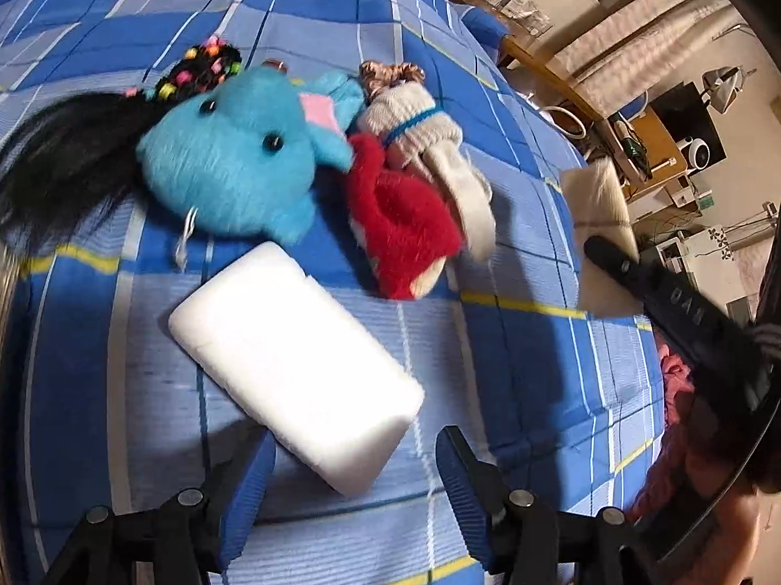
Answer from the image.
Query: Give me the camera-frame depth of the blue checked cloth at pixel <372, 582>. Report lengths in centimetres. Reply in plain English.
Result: From the lens, the blue checked cloth at pixel <372, 582> is about 12.7 cm away.
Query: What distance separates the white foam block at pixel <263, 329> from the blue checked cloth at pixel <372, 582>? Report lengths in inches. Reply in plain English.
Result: The segment joining the white foam block at pixel <263, 329> and the blue checked cloth at pixel <372, 582> has a length of 4.9 in.
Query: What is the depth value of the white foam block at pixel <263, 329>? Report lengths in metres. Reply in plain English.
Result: The white foam block at pixel <263, 329> is at a depth of 0.121 m.
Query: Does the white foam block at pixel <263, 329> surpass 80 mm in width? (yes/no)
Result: No.
